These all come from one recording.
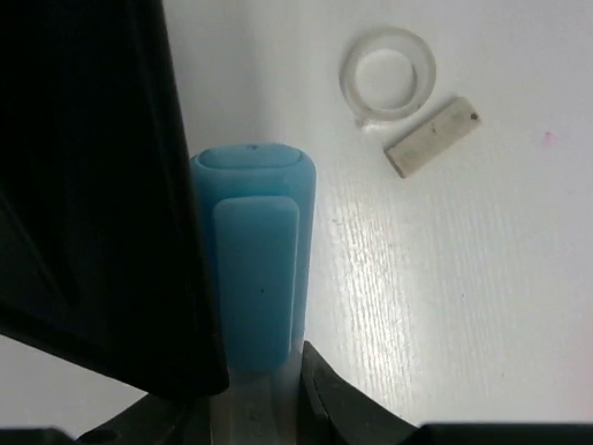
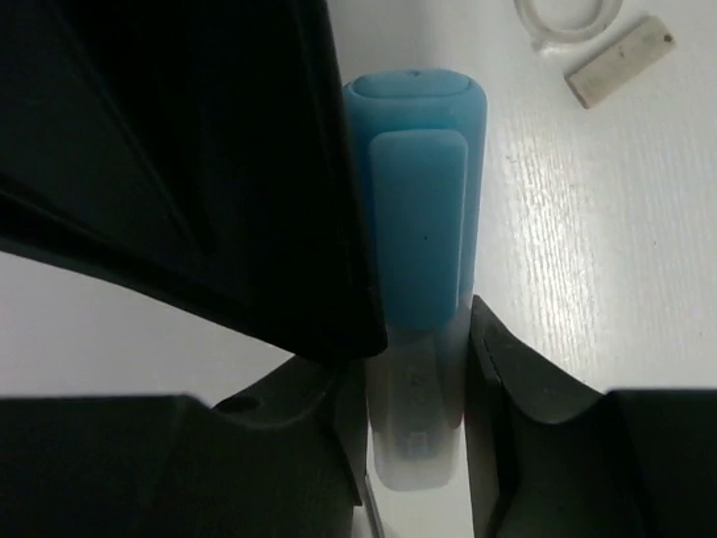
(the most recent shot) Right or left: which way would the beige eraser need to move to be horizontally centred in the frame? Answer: left
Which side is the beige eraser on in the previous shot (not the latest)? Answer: right
